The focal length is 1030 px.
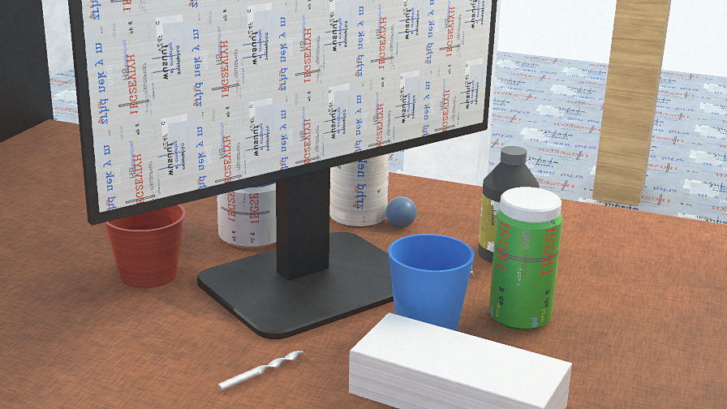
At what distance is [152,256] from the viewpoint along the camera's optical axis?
1123 mm

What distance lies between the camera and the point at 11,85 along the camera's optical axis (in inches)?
61.43

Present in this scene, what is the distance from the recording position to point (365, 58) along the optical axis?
1.094m

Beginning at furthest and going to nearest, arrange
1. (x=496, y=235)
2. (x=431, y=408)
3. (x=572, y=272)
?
1. (x=572, y=272)
2. (x=496, y=235)
3. (x=431, y=408)

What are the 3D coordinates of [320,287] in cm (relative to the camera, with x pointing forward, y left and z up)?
(113.5, 4.8, -9.2)

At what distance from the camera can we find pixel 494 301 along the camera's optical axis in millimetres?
1082

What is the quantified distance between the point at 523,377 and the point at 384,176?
1.444 ft

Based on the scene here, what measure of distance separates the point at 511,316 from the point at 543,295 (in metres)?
0.040

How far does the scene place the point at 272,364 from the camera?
3.268 ft

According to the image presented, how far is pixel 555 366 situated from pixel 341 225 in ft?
1.475

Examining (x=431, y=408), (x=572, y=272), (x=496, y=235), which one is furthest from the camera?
(x=572, y=272)

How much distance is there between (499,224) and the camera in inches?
41.35

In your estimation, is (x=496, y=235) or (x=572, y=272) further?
(x=572, y=272)

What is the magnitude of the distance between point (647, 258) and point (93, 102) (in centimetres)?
68.8

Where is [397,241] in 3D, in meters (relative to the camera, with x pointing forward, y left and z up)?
(1.053, -0.035, -0.038)

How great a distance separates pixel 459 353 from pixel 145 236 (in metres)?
0.375

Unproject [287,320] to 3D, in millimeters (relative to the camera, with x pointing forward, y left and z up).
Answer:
(1066, 79, -121)

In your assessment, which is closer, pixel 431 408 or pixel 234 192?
pixel 431 408

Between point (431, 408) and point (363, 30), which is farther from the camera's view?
point (363, 30)

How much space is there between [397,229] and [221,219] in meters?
0.224

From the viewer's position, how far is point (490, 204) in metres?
1.199

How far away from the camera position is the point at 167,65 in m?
0.956

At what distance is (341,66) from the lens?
1.078 meters
